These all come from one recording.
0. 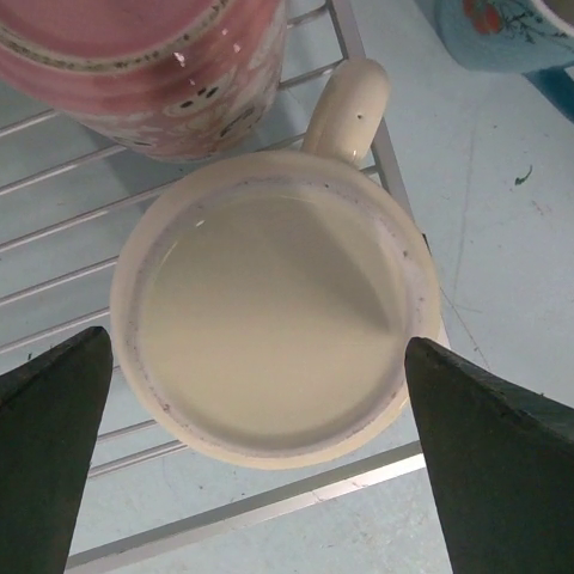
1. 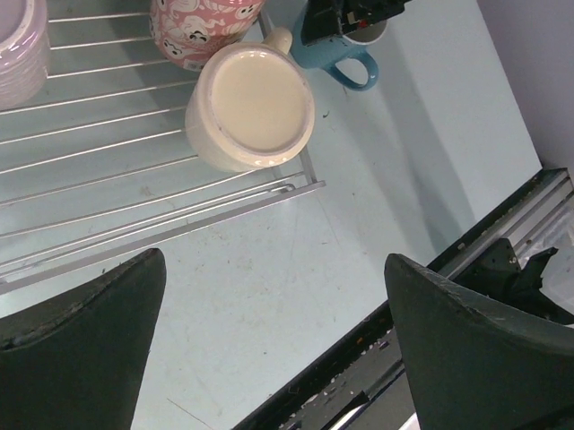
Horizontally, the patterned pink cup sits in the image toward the left.
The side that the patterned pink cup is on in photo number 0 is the left.
